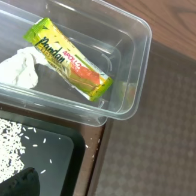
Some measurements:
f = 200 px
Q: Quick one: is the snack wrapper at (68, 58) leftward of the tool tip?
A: Yep.
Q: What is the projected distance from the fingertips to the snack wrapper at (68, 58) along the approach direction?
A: 22.2 centimetres.
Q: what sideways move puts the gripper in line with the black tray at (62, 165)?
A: 8.5 centimetres left.
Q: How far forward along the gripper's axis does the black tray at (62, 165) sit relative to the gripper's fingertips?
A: 14.7 centimetres.
